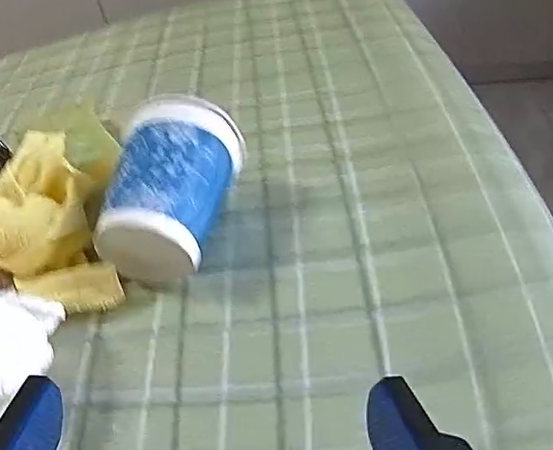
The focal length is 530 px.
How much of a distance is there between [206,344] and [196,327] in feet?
0.039

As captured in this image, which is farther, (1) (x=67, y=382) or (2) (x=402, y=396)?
(1) (x=67, y=382)

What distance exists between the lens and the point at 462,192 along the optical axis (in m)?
0.280

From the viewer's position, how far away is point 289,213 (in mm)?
289

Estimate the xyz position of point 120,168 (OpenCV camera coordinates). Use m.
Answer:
(-0.078, -0.029, 0.254)

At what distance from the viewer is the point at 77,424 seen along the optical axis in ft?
0.697

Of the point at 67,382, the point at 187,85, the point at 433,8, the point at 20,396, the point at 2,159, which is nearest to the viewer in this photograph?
the point at 20,396

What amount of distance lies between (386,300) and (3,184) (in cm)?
21.8

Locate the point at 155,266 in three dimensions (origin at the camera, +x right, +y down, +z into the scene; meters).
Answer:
(-0.058, 0.020, 0.248)

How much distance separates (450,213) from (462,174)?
34 mm

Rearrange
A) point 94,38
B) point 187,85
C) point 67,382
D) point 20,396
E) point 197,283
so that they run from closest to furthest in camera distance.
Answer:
point 20,396 < point 67,382 < point 197,283 < point 187,85 < point 94,38

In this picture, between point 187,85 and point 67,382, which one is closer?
point 67,382

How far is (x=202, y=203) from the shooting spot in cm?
24.9

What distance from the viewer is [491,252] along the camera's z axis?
24.7 cm

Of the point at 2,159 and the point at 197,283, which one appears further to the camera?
the point at 2,159

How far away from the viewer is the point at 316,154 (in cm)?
32.3

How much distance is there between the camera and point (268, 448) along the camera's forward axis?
196mm

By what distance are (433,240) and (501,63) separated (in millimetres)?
1773

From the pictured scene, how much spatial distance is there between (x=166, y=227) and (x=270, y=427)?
9.8cm

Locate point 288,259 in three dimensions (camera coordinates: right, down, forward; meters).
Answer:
(0.006, 0.017, 0.266)

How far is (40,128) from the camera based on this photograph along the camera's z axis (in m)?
0.357

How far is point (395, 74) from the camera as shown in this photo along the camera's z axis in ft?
1.231

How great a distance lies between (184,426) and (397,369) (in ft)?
0.307
